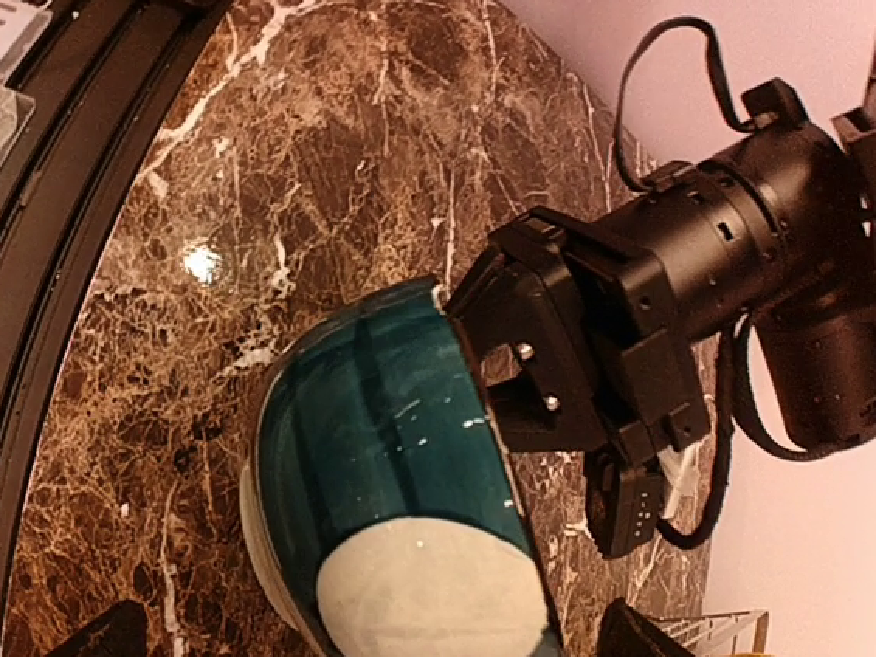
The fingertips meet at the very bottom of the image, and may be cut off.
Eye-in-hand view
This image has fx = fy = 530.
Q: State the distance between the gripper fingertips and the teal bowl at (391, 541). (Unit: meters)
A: 0.025
